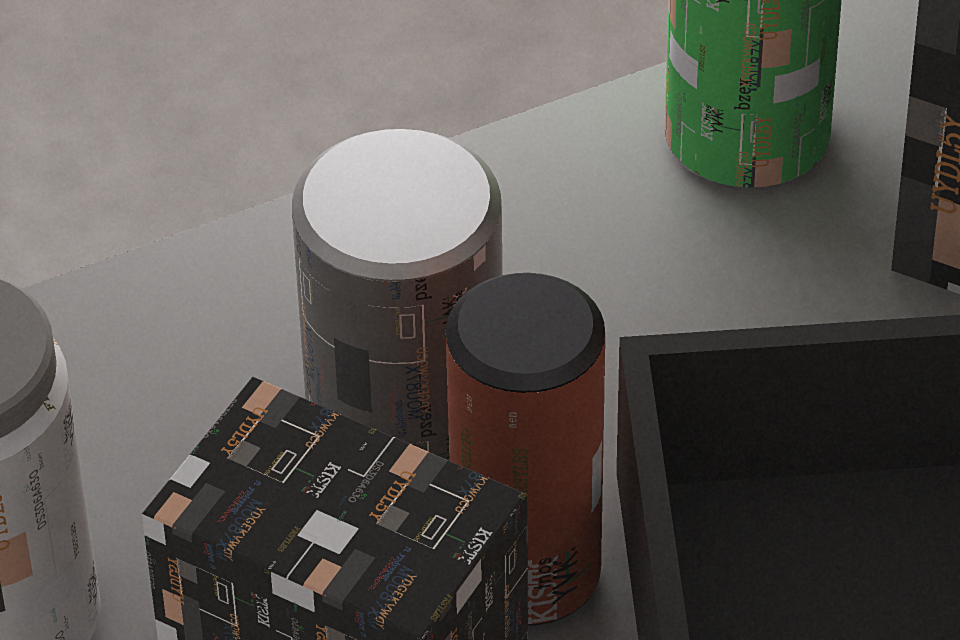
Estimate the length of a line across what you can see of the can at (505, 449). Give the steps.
Actual span ≈ 5.2 cm
Edges: (449, 449), (602, 449)
Apparent span = 602 − 449 = 153 px
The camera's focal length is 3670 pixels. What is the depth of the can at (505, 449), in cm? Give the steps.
Distance from the camera = focal length × actual span / apparent span = 3670 × 5.2 / 153 = 124.7 cm
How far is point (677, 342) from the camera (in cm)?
128.9
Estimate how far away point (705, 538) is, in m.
1.321
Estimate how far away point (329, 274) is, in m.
1.278
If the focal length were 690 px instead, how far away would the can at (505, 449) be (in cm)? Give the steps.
Distance from the camera = focal length × actual span / apparent span = 690 × 5.2 / 153 = 23.5 cm
